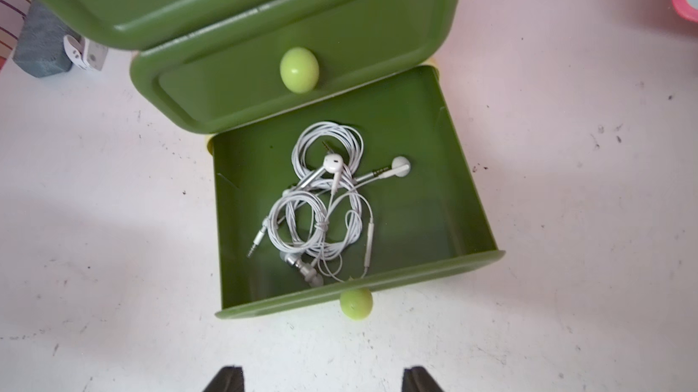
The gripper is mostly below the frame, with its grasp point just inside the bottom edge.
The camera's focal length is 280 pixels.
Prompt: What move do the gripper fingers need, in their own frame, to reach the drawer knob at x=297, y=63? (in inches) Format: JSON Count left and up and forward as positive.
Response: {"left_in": 0.8, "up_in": 3.6, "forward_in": 5.1}

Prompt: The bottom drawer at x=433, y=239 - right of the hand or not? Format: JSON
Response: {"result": true}

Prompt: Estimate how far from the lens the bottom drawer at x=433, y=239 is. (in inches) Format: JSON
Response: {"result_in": 9.6}

